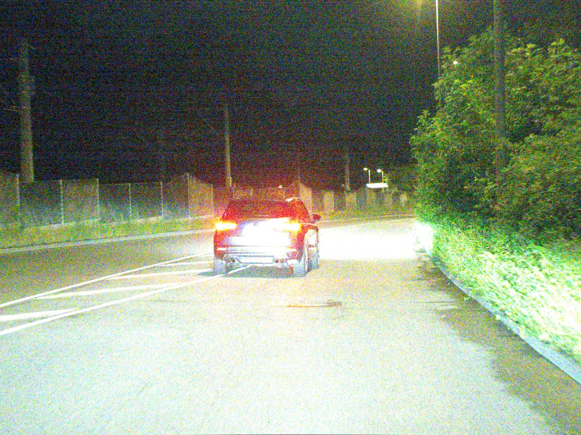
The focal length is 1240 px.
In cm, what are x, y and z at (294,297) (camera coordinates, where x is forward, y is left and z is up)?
(1955, -7, -125)

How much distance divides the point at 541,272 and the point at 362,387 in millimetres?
4188

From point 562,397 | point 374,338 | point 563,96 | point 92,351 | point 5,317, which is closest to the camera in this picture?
point 562,397

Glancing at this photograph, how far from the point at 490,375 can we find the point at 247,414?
3.05 m

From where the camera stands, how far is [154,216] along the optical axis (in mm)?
53046

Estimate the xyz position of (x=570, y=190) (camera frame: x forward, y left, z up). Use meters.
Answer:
(15.88, -3.57, 0.34)

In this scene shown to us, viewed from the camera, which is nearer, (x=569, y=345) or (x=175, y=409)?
(x=175, y=409)

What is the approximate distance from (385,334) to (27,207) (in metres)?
26.5

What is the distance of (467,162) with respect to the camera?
27406mm

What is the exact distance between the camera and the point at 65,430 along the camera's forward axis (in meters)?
8.36

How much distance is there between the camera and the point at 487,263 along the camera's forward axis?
739 inches

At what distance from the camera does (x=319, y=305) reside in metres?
18.2

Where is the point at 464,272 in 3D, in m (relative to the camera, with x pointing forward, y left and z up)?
(21.92, -3.07, -0.97)

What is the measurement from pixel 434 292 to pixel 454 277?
423 centimetres

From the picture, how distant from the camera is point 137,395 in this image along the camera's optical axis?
9.85 meters

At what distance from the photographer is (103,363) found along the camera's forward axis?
455 inches

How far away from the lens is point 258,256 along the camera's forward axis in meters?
22.9

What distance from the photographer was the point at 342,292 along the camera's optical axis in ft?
67.0

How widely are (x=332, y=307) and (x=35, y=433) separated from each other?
32.5 feet

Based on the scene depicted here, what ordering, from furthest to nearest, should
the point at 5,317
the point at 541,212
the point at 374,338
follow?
1. the point at 541,212
2. the point at 5,317
3. the point at 374,338

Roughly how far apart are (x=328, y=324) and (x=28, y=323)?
367 cm

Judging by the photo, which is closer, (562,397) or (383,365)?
(562,397)

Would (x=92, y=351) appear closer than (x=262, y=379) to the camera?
No
